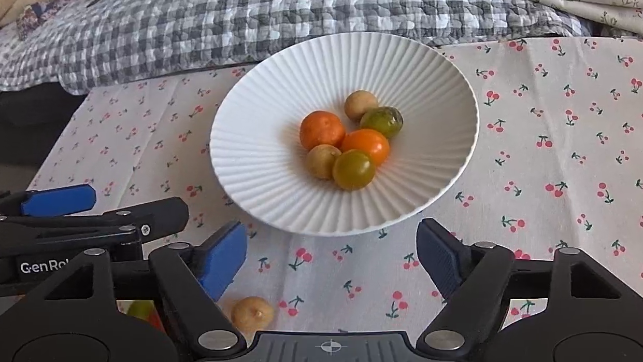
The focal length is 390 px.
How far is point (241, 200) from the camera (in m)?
0.264
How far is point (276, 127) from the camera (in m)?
0.342
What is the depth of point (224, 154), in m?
0.301
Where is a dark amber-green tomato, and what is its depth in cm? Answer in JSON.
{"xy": [353, 172], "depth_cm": 27.2}
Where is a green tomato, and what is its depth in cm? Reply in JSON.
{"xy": [387, 120], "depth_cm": 30.5}
